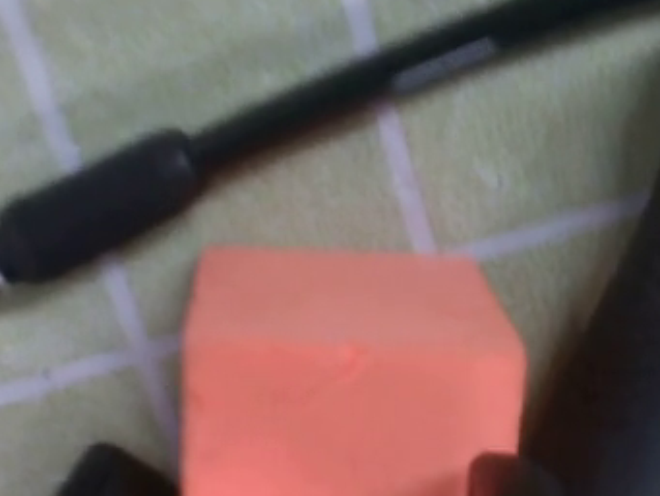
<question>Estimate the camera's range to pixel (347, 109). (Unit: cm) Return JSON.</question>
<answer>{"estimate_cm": 14.2}</answer>
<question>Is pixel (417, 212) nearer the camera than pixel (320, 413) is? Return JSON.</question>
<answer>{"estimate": false}</answer>
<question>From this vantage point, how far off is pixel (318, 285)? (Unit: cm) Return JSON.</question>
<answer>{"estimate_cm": 13.5}</answer>
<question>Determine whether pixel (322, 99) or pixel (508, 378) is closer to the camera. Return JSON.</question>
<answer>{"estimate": "pixel (508, 378)"}</answer>
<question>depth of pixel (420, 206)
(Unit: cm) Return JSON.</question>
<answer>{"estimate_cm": 14.9}</answer>
